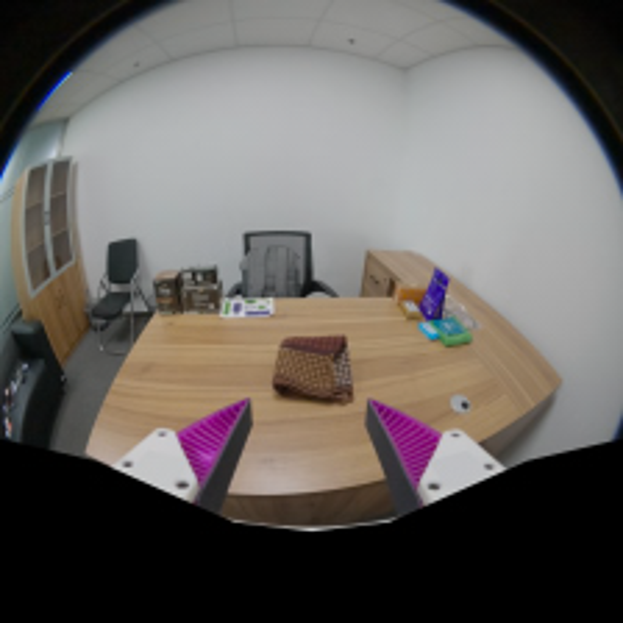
Measure how far pixel (104, 301) and pixel (307, 379) are from each other. Measure in meters. Digits only.
Answer: 1.97
what is distance between pixel (262, 410) and pixel (254, 290)
Measure in meters. Digits only.
Answer: 0.87
does pixel (307, 379) exceed 1.2 metres in distance from the camera
Yes or no?
Answer: No.
Pixel (182, 132) is how far from the camera, in meters? Digits only.
Answer: 1.29
Of pixel (254, 290) and pixel (218, 157), which lies nearer to the camera?
Answer: pixel (254, 290)
Which one's nearer, pixel (104, 301) or pixel (262, 410)?
Answer: pixel (262, 410)
i need the depth for pixel (265, 438)
Measure in meters. Digits only.
Answer: 0.44
how far is pixel (182, 132) from pixel (265, 438) in real life
Measure in meters. Digits only.
Answer: 2.09
